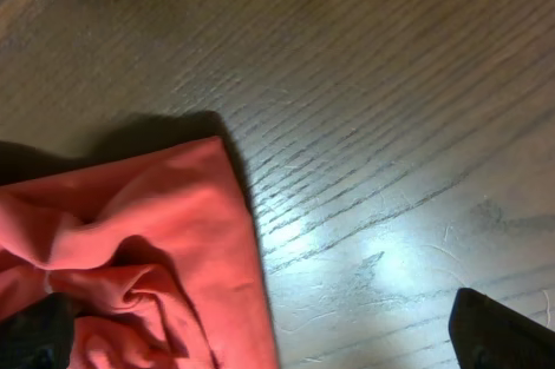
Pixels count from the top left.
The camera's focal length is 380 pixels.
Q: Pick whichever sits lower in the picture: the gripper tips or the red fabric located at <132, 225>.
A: the gripper tips
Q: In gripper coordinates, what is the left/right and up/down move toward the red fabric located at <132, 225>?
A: 0.060 meters to the left / 0.022 meters down
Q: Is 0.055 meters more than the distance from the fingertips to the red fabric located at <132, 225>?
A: no
